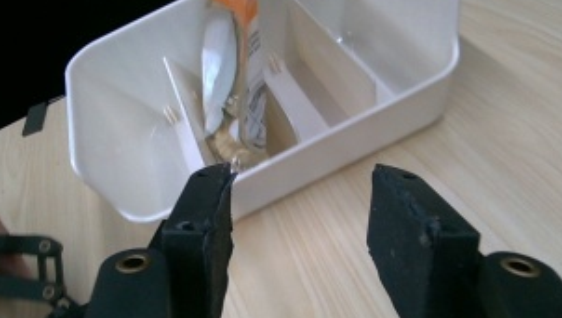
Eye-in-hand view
Q1. From the camera's point of view, is the orange-and-white packet at x=235, y=26 or the surface at x=469, y=281 farther away?
A1. The orange-and-white packet at x=235, y=26

Q2. What's the depth to the surface at x=71, y=287? A rough figure will do.
A2. 277 mm

Q3. camera to the surface at x=361, y=186 distance pls
A rough figure will do.
A3. 264 mm

Q4. How far into the scene is the surface at x=488, y=136, counting from the camera? A rough figure will do.
A4. 265 mm

Q5. Distance of the surface at x=300, y=263 from the lens? A rough figure will do.
A5. 243 mm

Q6. In this image, is the surface at x=84, y=227 over 100 mm away from the camera? Write 1 for yes and 0 for no.
A6. 1

